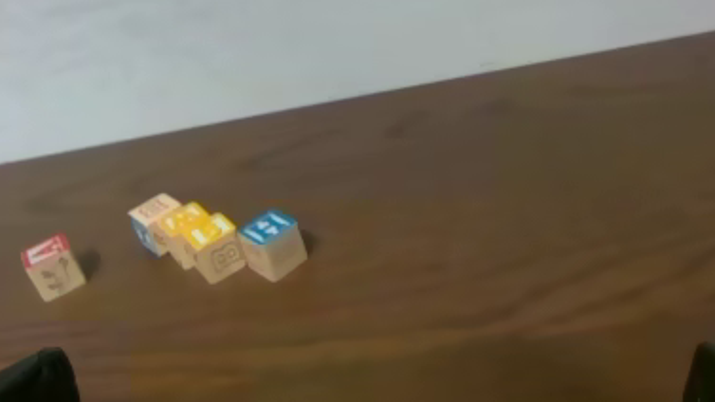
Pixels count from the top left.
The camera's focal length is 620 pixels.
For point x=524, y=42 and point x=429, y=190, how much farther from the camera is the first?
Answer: About 136 millimeters.
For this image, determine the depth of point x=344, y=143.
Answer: Approximately 532 millimeters.
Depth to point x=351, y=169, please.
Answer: Close to 492 millimeters.
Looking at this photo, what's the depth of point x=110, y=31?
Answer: Maybe 574 millimeters.
